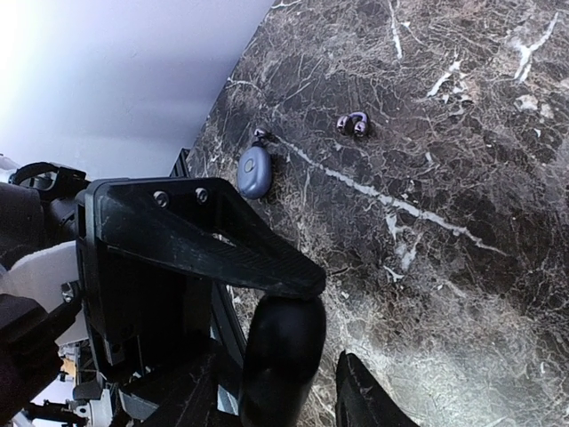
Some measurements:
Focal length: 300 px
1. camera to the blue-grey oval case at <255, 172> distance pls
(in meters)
Its depth is about 0.333 meters.
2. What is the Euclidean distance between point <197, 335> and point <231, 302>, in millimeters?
That's roughly 202 millimeters.
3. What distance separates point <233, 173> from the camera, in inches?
Depth: 16.7 inches.
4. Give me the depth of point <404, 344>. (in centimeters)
I'd say 18.0 centimeters.
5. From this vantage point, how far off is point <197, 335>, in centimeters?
Looks like 15.8 centimeters.
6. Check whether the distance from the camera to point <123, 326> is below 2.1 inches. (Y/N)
N
